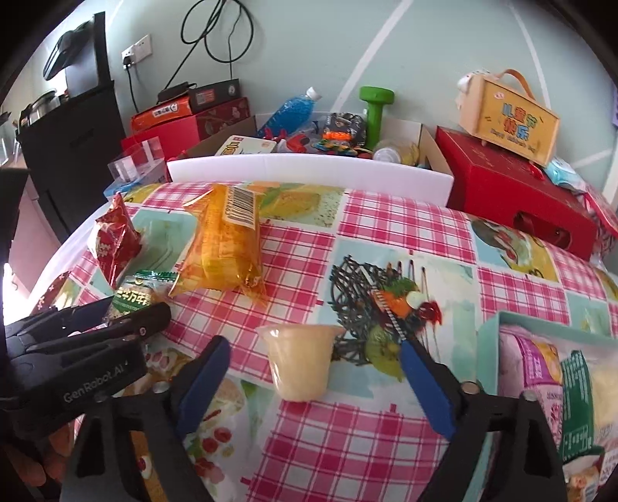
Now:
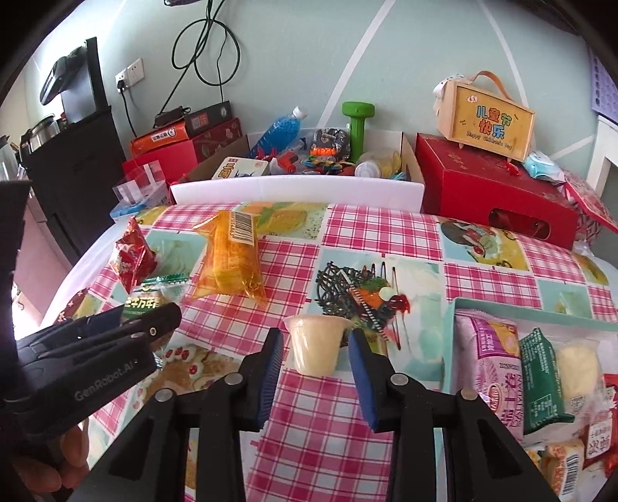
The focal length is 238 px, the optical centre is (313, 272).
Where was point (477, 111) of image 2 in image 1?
[503, 109]
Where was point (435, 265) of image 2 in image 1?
[468, 268]
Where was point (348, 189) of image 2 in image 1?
[366, 174]
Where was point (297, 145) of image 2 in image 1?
[308, 128]
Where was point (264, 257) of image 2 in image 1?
[267, 245]
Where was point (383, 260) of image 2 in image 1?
[411, 257]
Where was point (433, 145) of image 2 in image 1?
[455, 138]
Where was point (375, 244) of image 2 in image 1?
[401, 238]
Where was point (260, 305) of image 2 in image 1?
[259, 305]
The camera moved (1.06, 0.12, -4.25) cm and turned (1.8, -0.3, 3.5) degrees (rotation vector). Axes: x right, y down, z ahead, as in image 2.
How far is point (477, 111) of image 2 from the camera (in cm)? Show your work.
In image 1: (503, 109)
Lens distortion: too large to triangulate
Estimated depth ~ 29.8 cm
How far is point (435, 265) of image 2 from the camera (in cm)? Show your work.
In image 1: (468, 268)
Lens distortion: too large to triangulate
Estimated depth ~ 20.9 cm
